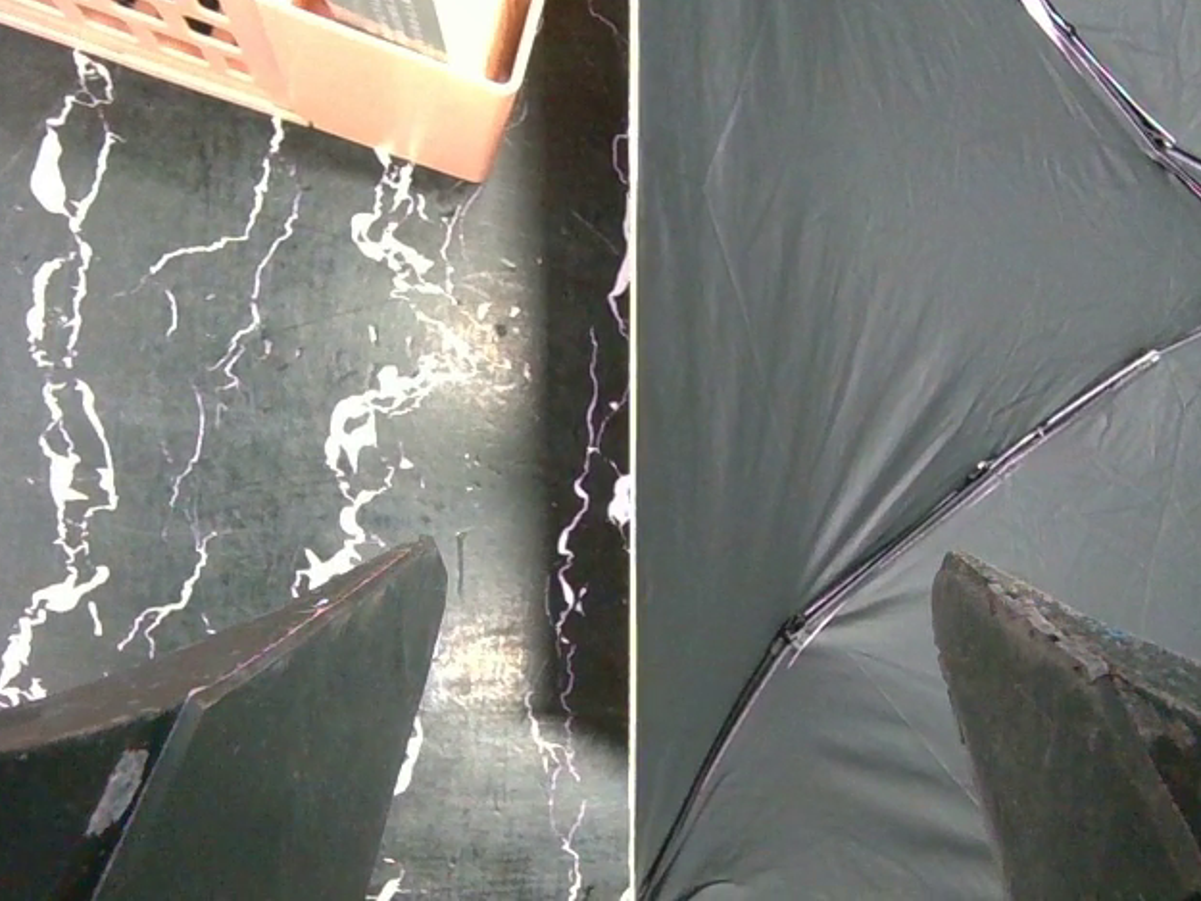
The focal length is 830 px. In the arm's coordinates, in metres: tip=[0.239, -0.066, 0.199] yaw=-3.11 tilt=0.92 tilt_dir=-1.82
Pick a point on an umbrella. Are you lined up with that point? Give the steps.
Umbrella: pixel (1078, 296)
Spot straight below the gripper: (525, 492)
Offset right in the image ~ 0.268 m
Offset up in the image ~ 0.092 m
Image right, in the arm's axes = (cos(yaw), sin(yaw)) = (cos(-3.11), sin(-3.11)) = (-1.000, -0.032)
Image up, in the arm's axes = (-sin(yaw), cos(yaw)) = (0.032, -1.000)
Move = offset right * image right + offset up * image up = 0.268 * (-1.000, -0.032) + 0.092 * (0.032, -1.000) = (-0.265, -0.101) m
New position = tip + move = (0.239, -0.066) + (-0.265, -0.101) = (-0.026, -0.167) m
Length of the move = sqrt((-0.265)**2 + (-0.101)**2) = 0.284 m
Lined up (within 0.02 m)? 0.284 >= 0.02, so no
